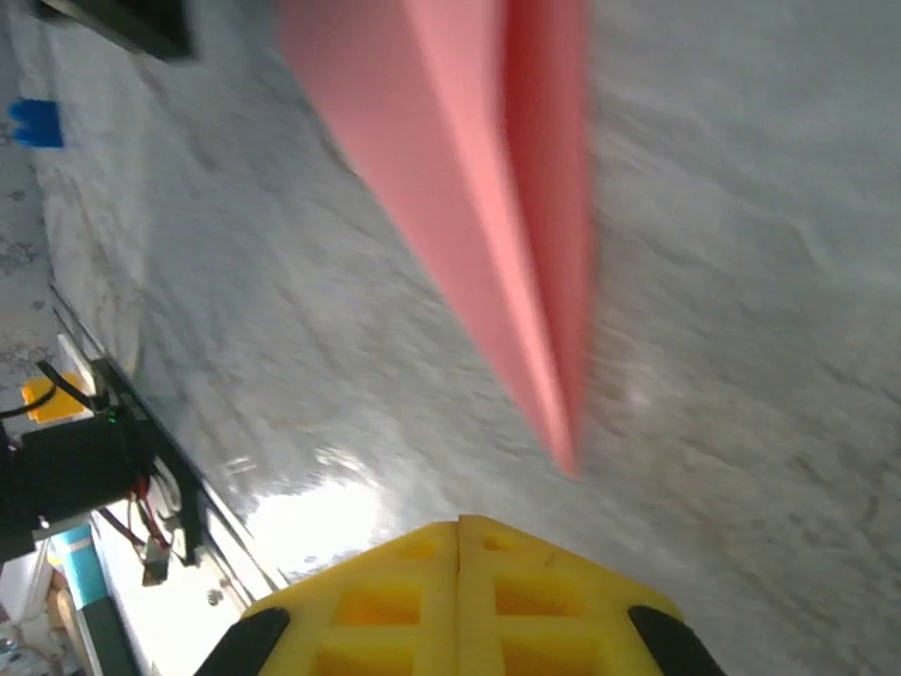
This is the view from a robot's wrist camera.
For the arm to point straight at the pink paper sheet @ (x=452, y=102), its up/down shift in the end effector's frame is 2.7 inches up.
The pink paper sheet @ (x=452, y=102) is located 3.4 inches from the end effector's fingertips.
